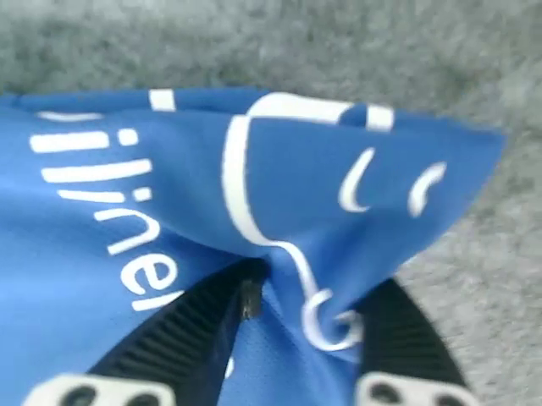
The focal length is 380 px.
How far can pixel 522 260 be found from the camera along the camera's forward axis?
121 mm

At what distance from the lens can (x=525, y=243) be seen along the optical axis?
11.7cm

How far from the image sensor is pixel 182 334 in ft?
0.30

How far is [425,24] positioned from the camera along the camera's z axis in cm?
8.2

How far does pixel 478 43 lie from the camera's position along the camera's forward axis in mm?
84

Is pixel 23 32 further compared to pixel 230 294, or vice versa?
pixel 230 294

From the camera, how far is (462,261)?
0.12m

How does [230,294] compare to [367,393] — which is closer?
[367,393]

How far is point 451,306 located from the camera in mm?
132

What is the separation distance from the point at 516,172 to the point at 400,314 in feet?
0.16

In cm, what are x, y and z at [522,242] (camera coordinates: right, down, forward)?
(7.4, 1.2, 11.6)

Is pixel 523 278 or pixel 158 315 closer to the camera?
pixel 158 315

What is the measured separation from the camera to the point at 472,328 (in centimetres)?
13.6

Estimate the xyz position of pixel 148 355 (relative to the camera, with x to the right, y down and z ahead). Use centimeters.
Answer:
(-2.9, 3.4, 8.6)

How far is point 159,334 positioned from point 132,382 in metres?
0.02
